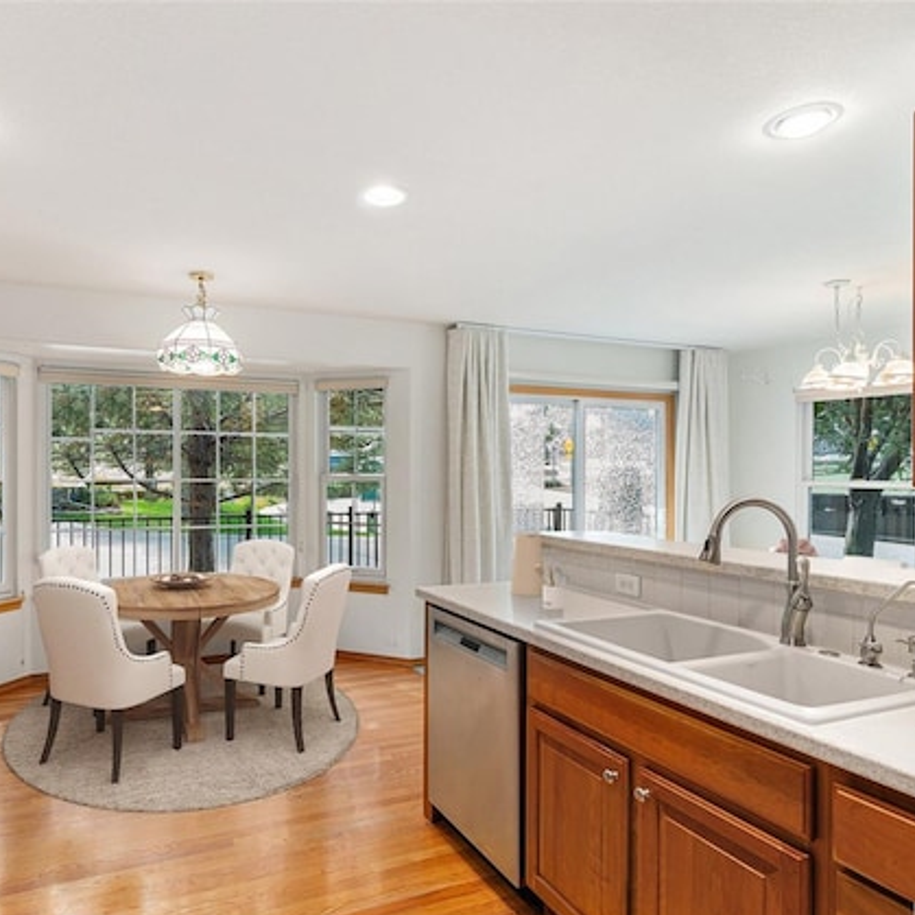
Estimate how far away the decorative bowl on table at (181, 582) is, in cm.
404.1
